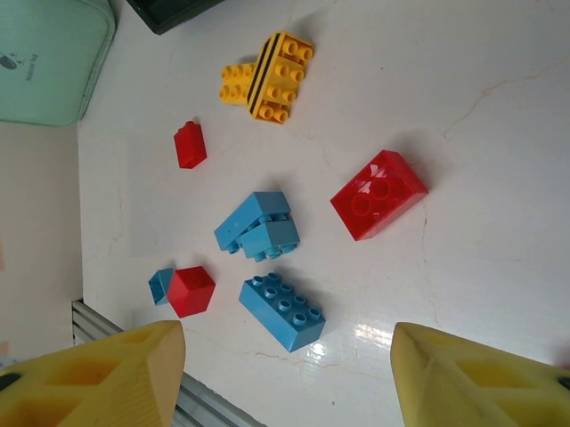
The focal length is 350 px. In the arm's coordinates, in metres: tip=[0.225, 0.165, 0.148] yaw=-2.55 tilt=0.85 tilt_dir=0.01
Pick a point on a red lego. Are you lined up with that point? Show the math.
Red lego: at (386, 187)
Spot straight below the gripper: (459, 268)
Offset right in the image ≈ -0.033 m
Offset up in the image ≈ 0.045 m
Image right, in the arm's axes = (cos(yaw), sin(yaw)) = (cos(-2.55), sin(-2.55)) = (-0.830, -0.558)
Image up, in the arm's axes = (-sin(yaw), cos(yaw)) = (0.558, -0.830)
Move = offset right · image right + offset up · image up = -0.033 · (-0.830, -0.558) + 0.045 · (0.558, -0.830) = (0.053, -0.019) m
Goal = tip + move = (0.225, 0.165) + (0.053, -0.019) = (0.278, 0.146) m
Distance to move = √(0.053² + (-0.019)²) = 0.056 m
Lined up (within 0.02 m)? 0.056 ≥ 0.02, so no
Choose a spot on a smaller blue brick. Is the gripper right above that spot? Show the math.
Smaller blue brick: at (158, 284)
Spot straight below the gripper: (459, 268)
Offset right in the image ≈ -0.327 m
Offset up in the image ≈ -0.063 m
Image right, in the arm's axes = (cos(yaw), sin(yaw)) = (cos(-2.55), sin(-2.55)) = (-0.830, -0.558)
Image up, in the arm's axes = (-sin(yaw), cos(yaw)) = (0.558, -0.830)
Move = offset right · image right + offset up · image up = -0.327 · (-0.830, -0.558) + (-0.063) · (0.558, -0.830) = (0.236, 0.235) m
Goal = tip + move = (0.225, 0.165) + (0.236, 0.235) = (0.461, 0.400) m
Distance to move = √(0.236² + 0.235²) = 0.333 m
Lined up (within 0.02 m)? 0.333 ≥ 0.02, so no
